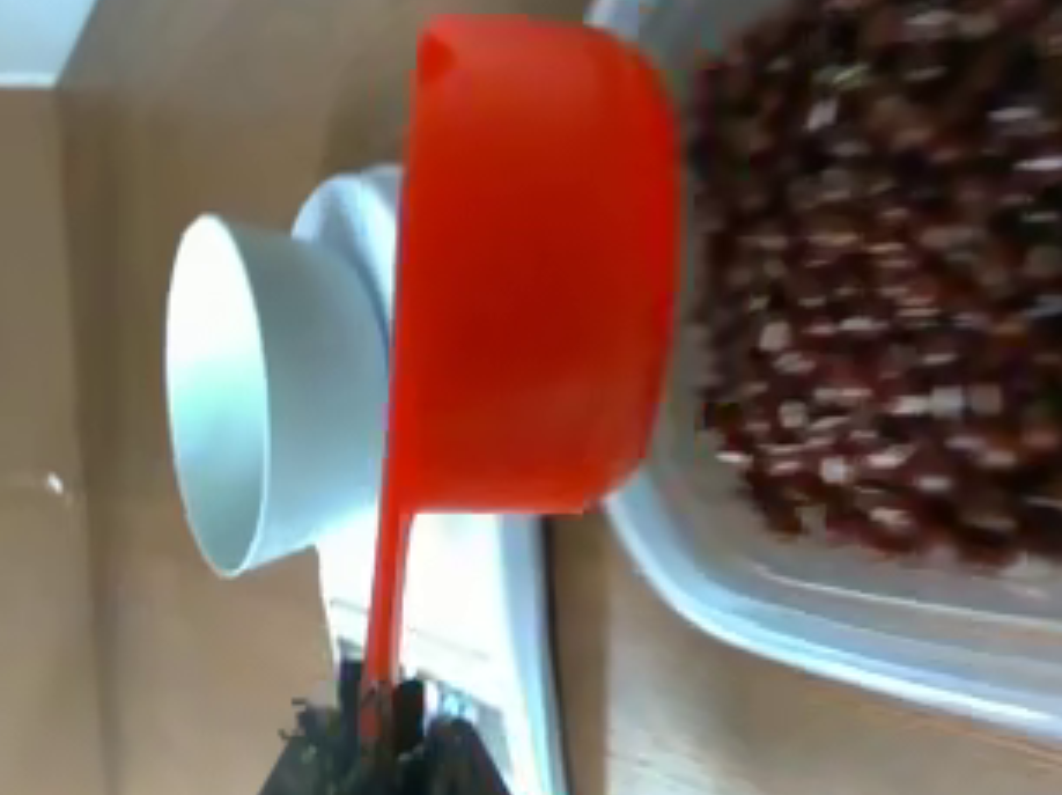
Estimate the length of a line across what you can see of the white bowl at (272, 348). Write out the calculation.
Actual size ≈ 10.1 cm
Edge pixels: (277, 234), (277, 557)
Size in the image = 557 - 234 = 323 px
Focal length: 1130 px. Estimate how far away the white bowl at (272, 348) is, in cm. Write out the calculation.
Depth = focal length * actual size / size in the image = 1130 * 10.1 / 323 = 35.3 cm
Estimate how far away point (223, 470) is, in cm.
42.2
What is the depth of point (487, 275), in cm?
10.4
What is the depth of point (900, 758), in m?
0.234
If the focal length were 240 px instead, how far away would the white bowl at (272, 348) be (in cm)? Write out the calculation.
Depth = focal length * actual size / size in the image = 240 * 10.1 / 323 = 7.5 cm
